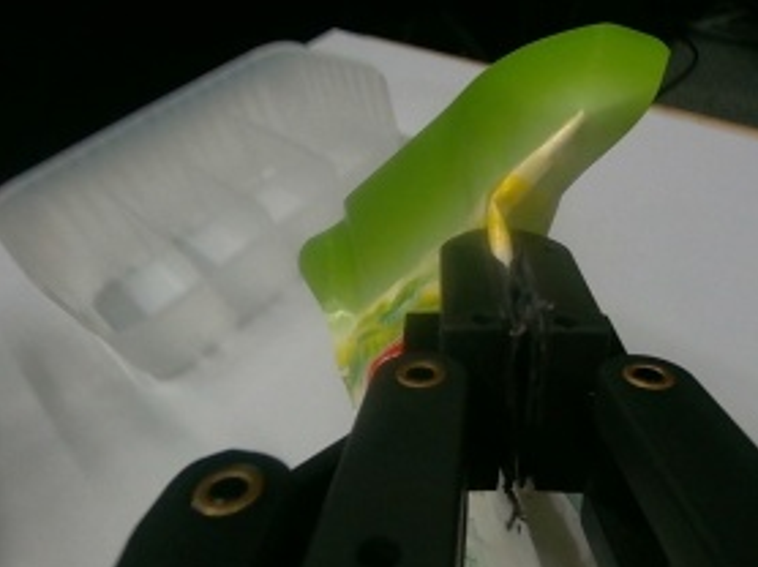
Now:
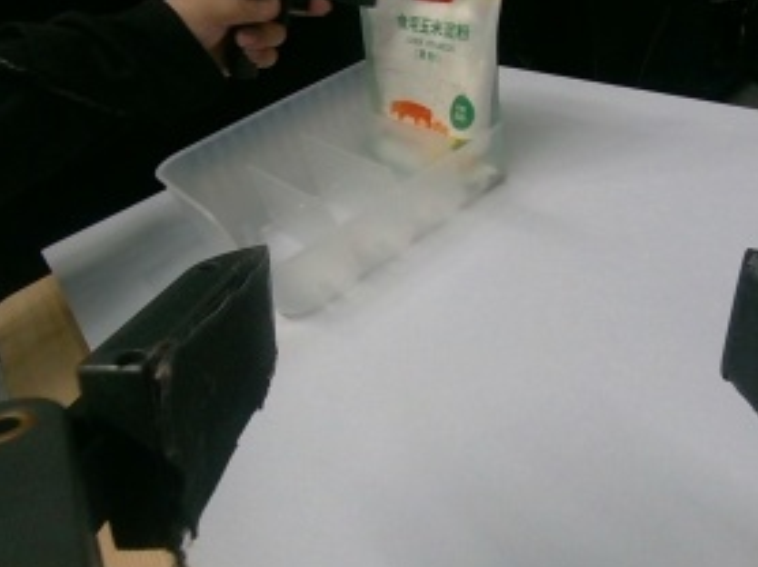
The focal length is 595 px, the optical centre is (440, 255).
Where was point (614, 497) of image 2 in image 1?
out of view
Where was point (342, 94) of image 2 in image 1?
[217, 99]
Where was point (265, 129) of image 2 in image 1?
[125, 146]
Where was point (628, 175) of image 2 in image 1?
hidden
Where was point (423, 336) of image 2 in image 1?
[304, 401]
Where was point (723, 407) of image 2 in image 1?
hidden
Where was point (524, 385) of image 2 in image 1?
hidden
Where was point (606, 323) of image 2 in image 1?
hidden
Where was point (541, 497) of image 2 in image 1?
out of view
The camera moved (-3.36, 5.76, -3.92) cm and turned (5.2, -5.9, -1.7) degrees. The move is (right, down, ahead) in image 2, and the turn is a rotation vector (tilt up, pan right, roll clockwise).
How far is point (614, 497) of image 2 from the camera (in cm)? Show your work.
Match in image 1: out of view, so can't triangulate
Estimated depth ≈ 25.2 cm
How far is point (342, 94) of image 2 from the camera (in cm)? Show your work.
Match in image 1: (217, 99)
Lens distortion: small
Corrected for the turn = (217, 99) rotated by (-5.2, 5.9, 1.7) degrees = (292, 154)
Parallax in y = 154 - 94 = 60 px
Pixels from centre = 154 - 255 = -101 px
Depth = (focal length × move down - pixels from centre × move ahead) / parallax = (595 × 5.76 - (-101) × (-3.92)) / 60 = (3427.2 - 395.92) / 60 = 3031.28 / 60 = 50.5 cm
